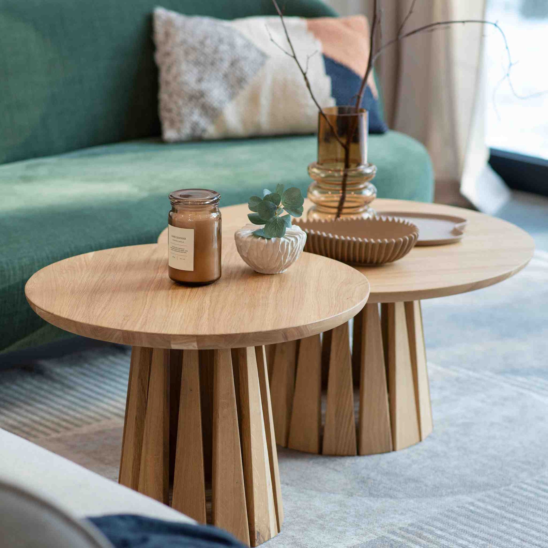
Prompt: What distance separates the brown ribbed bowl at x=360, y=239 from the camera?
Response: Roughly 1.83 meters from the viewpoint.

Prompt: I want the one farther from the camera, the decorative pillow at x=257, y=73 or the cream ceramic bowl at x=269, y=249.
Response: The decorative pillow sits farther back.

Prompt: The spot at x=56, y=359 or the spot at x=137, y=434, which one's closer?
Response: The spot at x=137, y=434 is nearer the lens.

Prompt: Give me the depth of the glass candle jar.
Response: It's roughly 1.60 meters from the lens.

